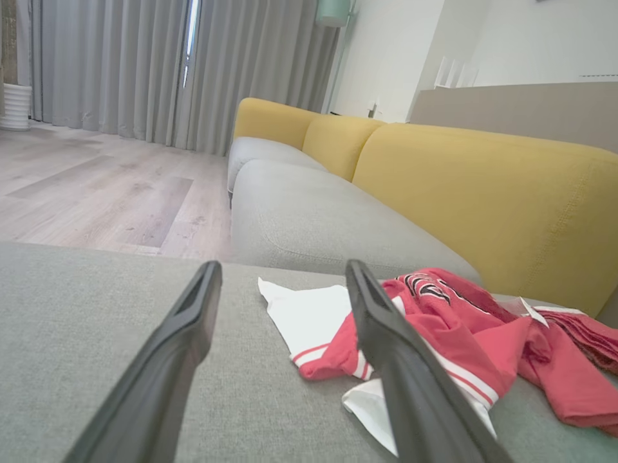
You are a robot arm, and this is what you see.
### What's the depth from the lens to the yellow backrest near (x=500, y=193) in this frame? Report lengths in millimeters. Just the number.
853

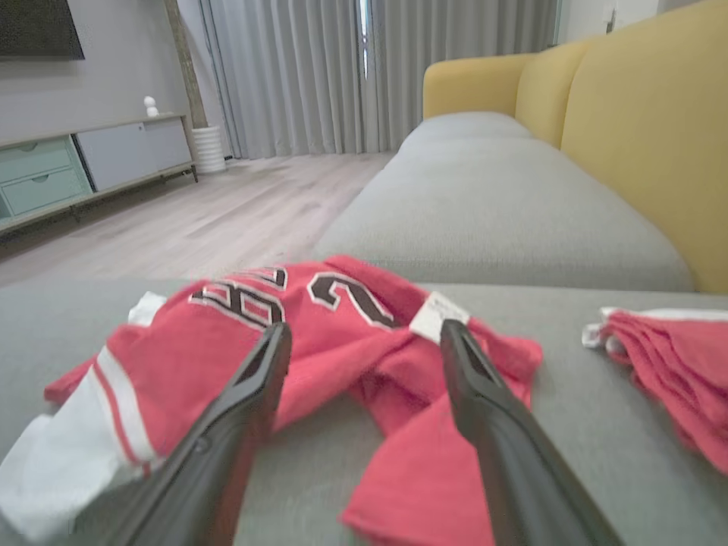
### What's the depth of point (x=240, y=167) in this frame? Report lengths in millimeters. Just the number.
3394

